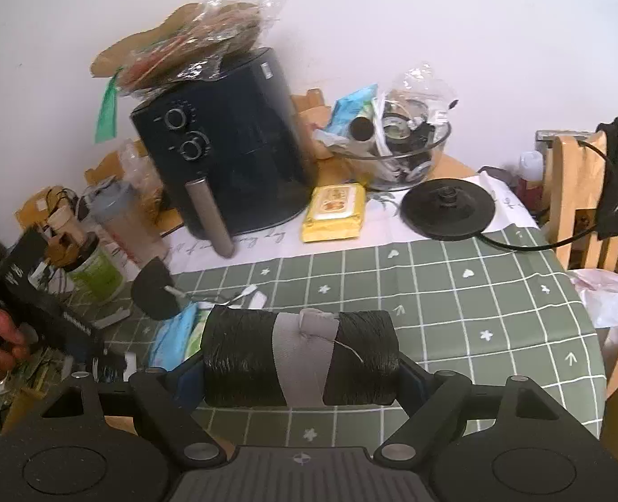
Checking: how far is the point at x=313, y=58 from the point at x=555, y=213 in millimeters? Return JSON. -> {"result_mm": 592}
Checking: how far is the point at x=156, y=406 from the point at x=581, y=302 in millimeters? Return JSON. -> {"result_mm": 446}
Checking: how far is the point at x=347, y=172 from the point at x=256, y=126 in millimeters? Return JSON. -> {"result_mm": 243}
